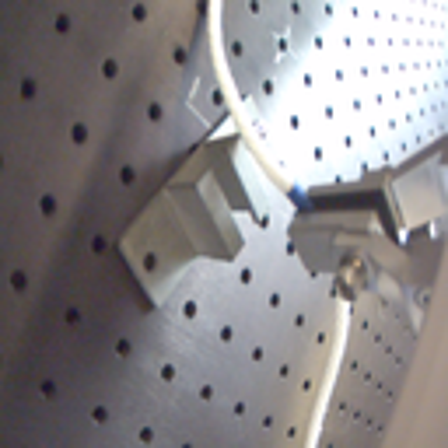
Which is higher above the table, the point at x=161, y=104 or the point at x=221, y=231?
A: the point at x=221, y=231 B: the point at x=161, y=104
A
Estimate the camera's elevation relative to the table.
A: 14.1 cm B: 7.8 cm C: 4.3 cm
A
